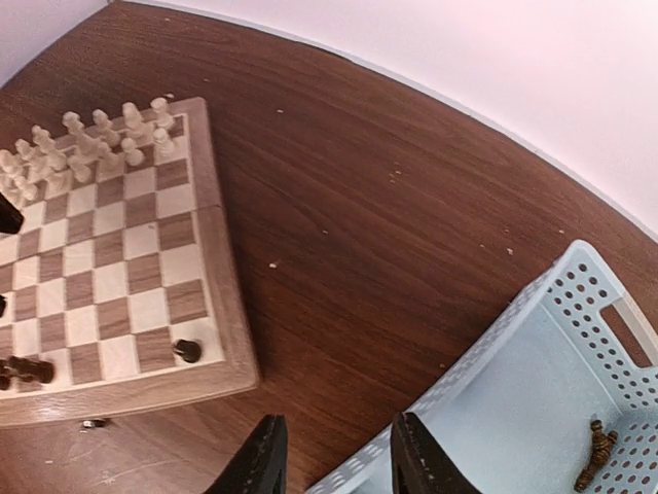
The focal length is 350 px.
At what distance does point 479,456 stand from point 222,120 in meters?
0.401

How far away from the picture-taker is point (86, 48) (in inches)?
15.72

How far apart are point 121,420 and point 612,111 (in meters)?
0.586

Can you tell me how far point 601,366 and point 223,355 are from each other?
1.097 ft

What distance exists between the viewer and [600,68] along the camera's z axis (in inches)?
10.92

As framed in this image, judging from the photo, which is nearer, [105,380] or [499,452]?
[105,380]

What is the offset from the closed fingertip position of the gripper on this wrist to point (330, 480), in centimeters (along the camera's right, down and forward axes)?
(-0.4, 9.4, 9.4)

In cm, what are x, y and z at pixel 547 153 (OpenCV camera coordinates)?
(29.1, -12.3, 40.4)

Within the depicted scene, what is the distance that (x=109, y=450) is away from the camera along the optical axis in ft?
0.650

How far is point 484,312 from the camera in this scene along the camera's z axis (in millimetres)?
284

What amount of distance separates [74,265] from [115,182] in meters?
0.084

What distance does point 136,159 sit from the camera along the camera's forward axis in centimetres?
27.6

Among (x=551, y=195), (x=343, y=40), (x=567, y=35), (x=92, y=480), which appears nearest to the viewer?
(x=92, y=480)

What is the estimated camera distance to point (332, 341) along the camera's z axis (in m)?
0.261

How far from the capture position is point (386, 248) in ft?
0.985

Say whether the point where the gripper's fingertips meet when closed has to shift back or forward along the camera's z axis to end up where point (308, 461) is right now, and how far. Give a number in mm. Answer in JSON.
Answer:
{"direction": "forward", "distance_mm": 126}

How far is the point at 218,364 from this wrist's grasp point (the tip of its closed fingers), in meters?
0.153

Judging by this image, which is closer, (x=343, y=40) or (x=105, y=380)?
(x=105, y=380)

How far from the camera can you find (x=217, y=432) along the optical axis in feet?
0.720

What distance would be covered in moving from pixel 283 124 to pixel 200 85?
0.124 meters

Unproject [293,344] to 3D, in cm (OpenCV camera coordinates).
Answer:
(-3.1, 7.6, 25.6)

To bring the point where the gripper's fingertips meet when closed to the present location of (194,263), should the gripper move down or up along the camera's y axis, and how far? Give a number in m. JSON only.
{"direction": "up", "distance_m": 0.040}

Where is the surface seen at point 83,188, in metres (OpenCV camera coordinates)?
(-0.232, -0.051, 0.264)

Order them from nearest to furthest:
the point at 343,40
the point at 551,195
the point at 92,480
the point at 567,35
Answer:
the point at 92,480
the point at 567,35
the point at 551,195
the point at 343,40

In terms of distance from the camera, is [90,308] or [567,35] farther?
[567,35]

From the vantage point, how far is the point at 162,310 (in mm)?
230

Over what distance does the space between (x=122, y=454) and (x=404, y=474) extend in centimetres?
23.8
